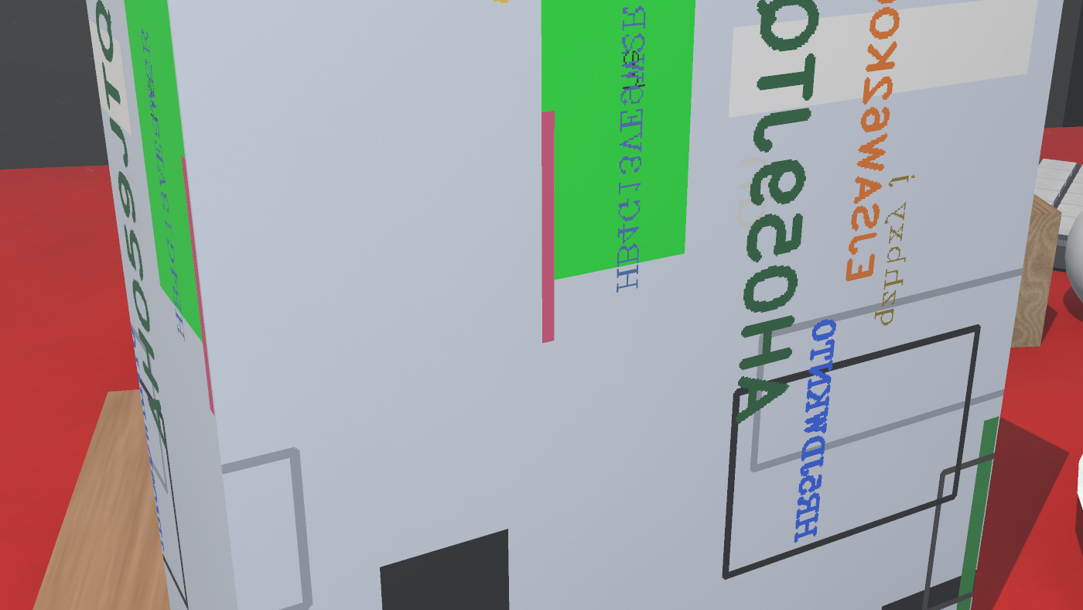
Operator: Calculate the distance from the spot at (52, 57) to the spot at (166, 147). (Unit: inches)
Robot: 32.1in
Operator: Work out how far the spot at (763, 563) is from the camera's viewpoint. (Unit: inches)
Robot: 9.7in
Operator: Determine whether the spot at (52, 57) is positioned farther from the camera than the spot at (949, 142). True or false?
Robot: True
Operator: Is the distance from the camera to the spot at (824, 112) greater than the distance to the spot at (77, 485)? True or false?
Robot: False
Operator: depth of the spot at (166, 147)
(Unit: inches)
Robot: 6.8in
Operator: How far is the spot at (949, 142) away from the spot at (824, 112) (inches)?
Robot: 1.3in
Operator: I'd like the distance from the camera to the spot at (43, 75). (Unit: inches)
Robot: 36.1in
